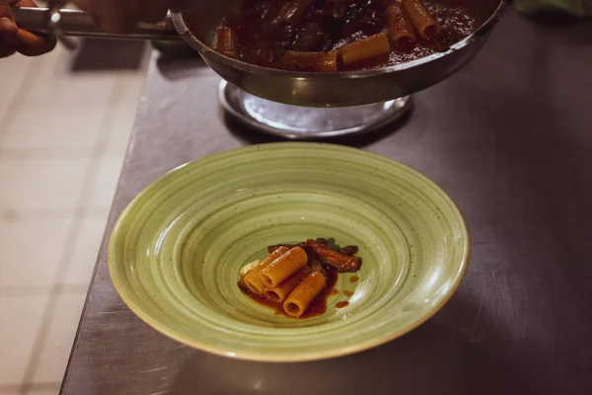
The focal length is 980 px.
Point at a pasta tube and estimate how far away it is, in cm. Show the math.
Pixel: (310, 61)
Edges: (281, 61), (337, 61)
Span in pixels = 337 - 281 = 56 px
Real span ≈ 4.7 cm
Distance = focal length × real span / span in pixels = 980 × 4.7 / 56 = 82.2 cm
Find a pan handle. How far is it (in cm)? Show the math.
Pixel: (86, 25)
Edges: (15, 17), (181, 39)
Span in pixels = √((181 - 15)² + (39 - 17)²) = 167 px
Real span ≈ 13.5 cm
Distance = focal length × real span / span in pixels = 980 × 13.5 / 167 = 79.2 cm
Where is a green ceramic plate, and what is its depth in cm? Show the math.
Pixel: (277, 208)
Edges: (109, 256), (467, 241)
Span in pixels = √((467 - 109)² + (256 - 241)²) = 358 px
Real span ≈ 27.2 cm
Distance = focal length × real span / span in pixels = 980 × 27.2 / 358 = 74.5 cm
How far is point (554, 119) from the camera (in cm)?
93.5
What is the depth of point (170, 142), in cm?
91.9
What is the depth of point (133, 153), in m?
0.901
